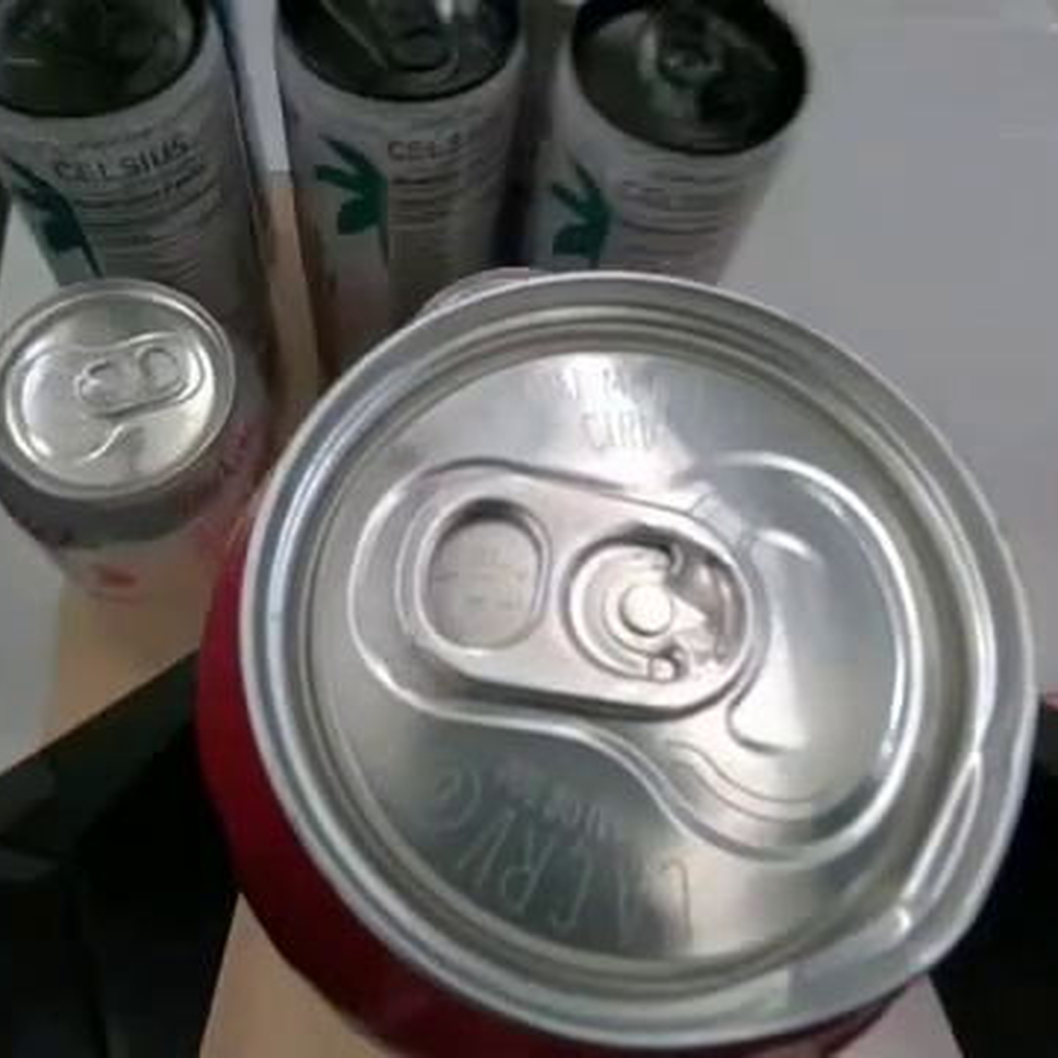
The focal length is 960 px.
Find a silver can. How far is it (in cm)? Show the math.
Pixel: (119, 398)
Edges: (26, 531), (225, 332)
Apparent span = √((225 - 26)² + (531 - 332)²) = 281 px
Physical span ≈ 6.0 cm
Depth = focal length · physical span / apparent span = 960 · 6.0 / 281 = 20.5 cm
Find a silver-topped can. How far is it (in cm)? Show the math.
Pixel: (680, 83)
Edges: (547, 127), (787, 144)
Apparent span = √((787 - 547)² + (144 - 127)²) = 241 px
Physical span ≈ 5.2 cm
Depth = focal length · physical span / apparent span = 960 · 5.2 / 241 = 20.7 cm
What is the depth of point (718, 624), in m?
0.071
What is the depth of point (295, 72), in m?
0.201
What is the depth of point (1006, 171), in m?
0.470
